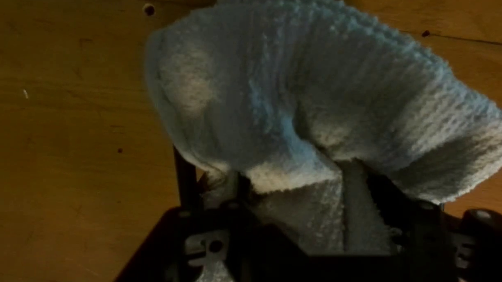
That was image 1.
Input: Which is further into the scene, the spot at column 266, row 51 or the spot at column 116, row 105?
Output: the spot at column 116, row 105
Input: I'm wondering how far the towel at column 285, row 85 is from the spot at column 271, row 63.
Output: around 12 mm
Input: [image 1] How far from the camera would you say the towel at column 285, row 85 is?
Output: around 133 mm
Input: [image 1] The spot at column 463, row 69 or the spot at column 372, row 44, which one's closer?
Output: the spot at column 372, row 44
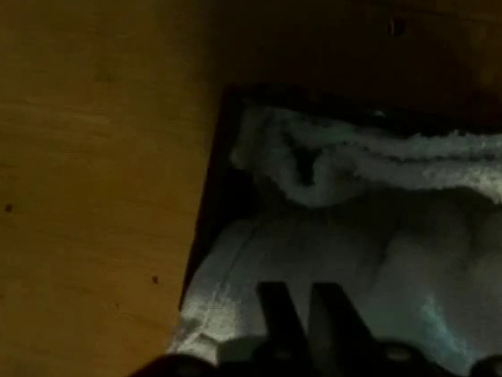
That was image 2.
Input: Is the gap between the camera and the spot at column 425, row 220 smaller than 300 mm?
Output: yes
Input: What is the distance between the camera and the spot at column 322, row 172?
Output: around 224 mm
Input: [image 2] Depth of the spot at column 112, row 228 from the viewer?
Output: around 360 mm
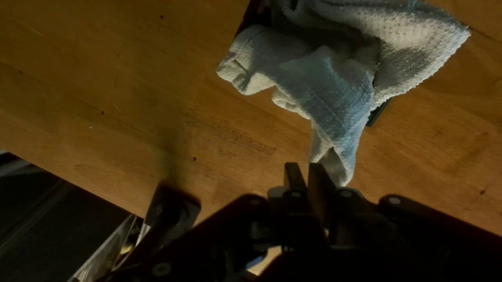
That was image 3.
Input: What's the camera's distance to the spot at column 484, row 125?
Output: around 349 mm
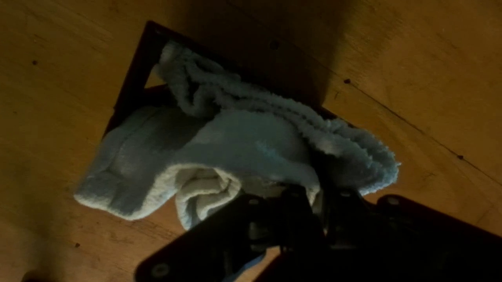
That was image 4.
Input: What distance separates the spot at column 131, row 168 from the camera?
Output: around 167 mm
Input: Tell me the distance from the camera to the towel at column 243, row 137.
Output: around 144 mm
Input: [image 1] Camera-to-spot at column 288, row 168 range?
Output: around 131 mm
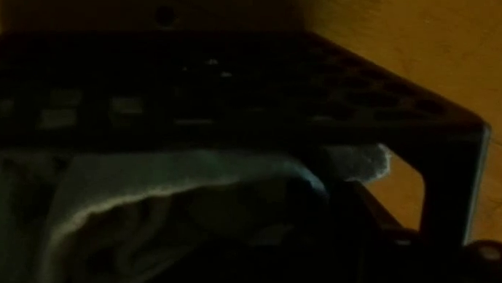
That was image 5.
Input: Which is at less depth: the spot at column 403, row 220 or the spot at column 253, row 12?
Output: the spot at column 253, row 12
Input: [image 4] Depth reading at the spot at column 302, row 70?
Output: around 274 mm
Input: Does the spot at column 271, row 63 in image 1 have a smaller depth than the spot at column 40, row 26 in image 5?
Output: yes
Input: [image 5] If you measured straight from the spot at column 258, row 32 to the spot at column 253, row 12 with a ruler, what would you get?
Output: around 9 mm
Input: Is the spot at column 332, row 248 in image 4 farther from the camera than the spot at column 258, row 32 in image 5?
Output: no
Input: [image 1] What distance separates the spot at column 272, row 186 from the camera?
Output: around 137 mm
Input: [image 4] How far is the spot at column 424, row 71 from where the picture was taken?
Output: around 273 mm
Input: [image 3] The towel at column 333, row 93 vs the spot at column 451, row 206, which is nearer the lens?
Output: the towel at column 333, row 93
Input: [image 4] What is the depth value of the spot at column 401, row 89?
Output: around 278 mm
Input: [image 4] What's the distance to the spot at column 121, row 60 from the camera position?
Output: around 273 mm
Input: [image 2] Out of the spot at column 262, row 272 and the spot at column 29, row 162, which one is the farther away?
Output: the spot at column 29, row 162
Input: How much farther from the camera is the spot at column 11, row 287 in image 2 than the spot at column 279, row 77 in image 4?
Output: 97 mm
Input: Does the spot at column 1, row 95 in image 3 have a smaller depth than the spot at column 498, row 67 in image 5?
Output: no
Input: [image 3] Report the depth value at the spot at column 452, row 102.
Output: around 346 mm
